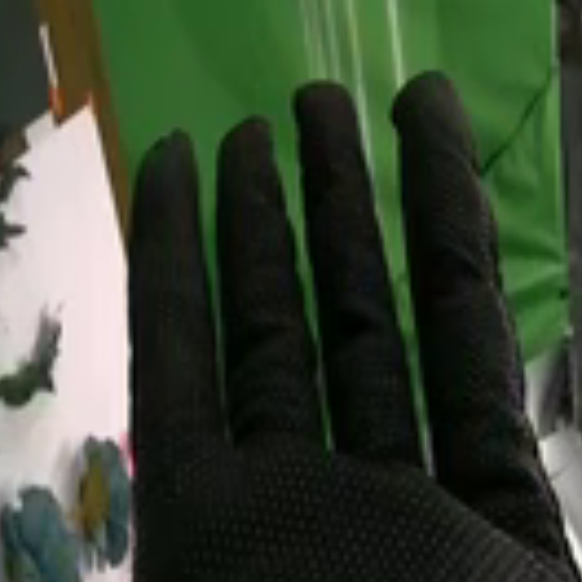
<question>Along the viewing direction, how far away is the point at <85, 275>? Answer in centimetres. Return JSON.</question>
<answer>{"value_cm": 35.2}</answer>
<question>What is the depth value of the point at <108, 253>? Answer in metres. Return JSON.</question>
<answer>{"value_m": 0.397}</answer>
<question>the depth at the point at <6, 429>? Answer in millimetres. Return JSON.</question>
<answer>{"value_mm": 245}</answer>
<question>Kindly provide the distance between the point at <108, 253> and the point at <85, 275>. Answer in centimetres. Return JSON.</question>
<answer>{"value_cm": 4.6}</answer>
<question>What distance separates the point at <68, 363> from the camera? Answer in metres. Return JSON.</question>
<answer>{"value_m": 0.309}</answer>
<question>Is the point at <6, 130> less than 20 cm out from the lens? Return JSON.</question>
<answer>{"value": false}</answer>
